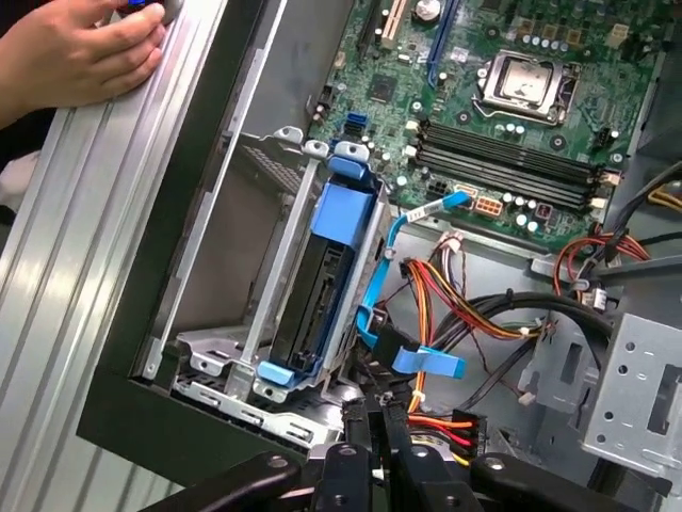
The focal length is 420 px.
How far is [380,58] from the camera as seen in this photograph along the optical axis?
358 mm

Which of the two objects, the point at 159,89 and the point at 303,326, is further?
the point at 159,89

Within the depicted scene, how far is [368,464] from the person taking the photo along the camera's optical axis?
0.107 metres

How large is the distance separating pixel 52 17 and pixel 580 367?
501 mm

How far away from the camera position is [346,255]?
21.0 centimetres

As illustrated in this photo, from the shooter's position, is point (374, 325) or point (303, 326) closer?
point (303, 326)

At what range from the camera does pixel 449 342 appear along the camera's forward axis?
0.284 metres

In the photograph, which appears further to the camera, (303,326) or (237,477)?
(303,326)

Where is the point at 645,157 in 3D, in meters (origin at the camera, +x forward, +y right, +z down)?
(0.326, 0.238, -0.081)

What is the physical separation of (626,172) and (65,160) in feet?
1.673

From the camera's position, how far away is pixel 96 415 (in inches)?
7.87

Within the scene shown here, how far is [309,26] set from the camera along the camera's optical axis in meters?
0.304

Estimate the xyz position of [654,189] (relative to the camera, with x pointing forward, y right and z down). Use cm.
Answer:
(29.7, 22.4, -5.1)

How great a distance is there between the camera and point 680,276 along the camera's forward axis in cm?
20.4

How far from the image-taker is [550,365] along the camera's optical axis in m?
0.275

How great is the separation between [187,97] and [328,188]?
273 millimetres

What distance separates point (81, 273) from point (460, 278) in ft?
1.164
